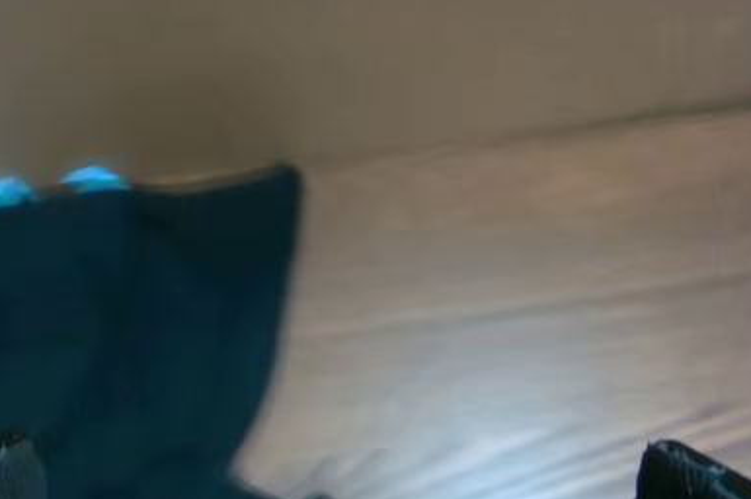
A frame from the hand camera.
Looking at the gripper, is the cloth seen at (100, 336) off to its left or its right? Easy: left.
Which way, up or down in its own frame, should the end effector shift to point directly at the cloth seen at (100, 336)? Move down.
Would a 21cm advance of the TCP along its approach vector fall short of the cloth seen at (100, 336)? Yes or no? yes
